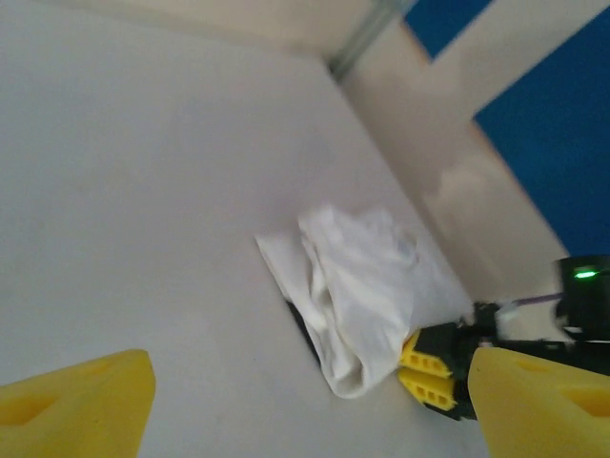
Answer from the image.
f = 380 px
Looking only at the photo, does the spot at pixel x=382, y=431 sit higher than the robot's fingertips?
no
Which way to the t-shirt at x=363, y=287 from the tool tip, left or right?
right
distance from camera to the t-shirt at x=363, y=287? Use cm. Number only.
36.1
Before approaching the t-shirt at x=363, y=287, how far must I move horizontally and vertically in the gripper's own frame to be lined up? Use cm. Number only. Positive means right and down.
5.3, 13.5
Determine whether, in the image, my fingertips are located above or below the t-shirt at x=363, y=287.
below
